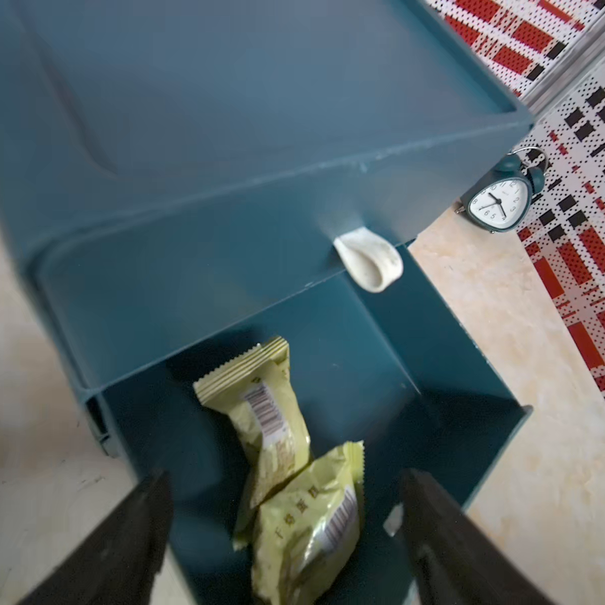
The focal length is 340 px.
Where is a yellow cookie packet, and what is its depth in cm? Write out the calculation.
Position in the image: (310, 520)
Endpoints: (256, 520), (361, 525)
Size in the image = √((361 - 256)² + (525 - 520)²) = 105 px
Actual size ≈ 5.0 cm
Depth = focal length · actual size / size in the image = 340 · 5.0 / 105 = 16.2 cm
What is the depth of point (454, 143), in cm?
10.5
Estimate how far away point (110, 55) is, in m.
0.07
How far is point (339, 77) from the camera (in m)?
0.10
